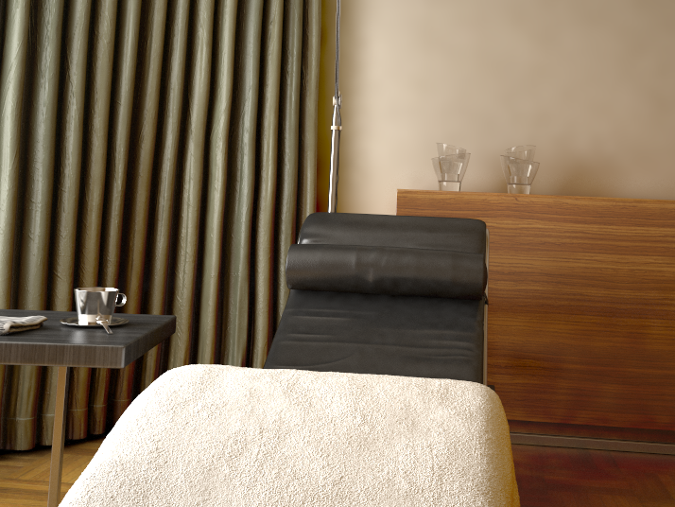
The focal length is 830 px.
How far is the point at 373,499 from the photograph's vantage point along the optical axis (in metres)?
1.17

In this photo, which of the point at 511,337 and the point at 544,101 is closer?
the point at 511,337

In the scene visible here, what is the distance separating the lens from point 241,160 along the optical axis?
10.5 ft

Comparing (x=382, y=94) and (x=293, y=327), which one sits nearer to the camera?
(x=293, y=327)

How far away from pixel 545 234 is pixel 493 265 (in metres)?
0.22

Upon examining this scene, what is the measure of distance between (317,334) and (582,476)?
1.05 m

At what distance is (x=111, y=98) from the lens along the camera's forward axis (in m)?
2.96

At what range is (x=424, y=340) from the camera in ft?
7.43

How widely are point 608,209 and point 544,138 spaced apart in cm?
57

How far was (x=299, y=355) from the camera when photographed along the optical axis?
2239mm

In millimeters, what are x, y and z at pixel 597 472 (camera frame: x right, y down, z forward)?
(844, 704, 2760)

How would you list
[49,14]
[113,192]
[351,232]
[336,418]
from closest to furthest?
[336,418]
[351,232]
[49,14]
[113,192]

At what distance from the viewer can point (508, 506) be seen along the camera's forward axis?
119 cm

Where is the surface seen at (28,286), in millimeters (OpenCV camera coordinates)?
(-974, 97, 2751)

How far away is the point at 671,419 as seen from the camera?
297cm

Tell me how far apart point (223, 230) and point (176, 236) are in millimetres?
181

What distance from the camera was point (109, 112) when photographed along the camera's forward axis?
2893 mm

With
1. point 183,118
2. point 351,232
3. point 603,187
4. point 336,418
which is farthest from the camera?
point 603,187

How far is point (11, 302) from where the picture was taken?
278cm

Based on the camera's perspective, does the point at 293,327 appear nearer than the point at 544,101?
Yes

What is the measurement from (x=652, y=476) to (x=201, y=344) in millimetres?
1629

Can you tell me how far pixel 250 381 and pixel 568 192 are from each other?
7.55ft

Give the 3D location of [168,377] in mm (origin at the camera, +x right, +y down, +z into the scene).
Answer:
(-285, 207, 1480)
